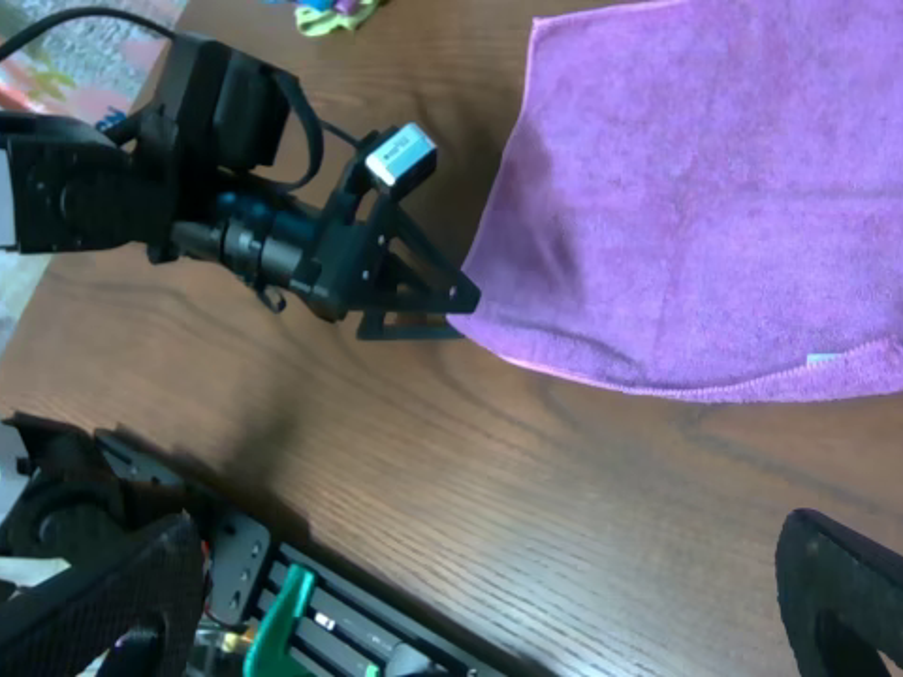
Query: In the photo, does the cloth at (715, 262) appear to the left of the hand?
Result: nope
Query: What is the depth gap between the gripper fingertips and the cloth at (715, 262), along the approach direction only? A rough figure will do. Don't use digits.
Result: two hundred seventy-eight millimetres
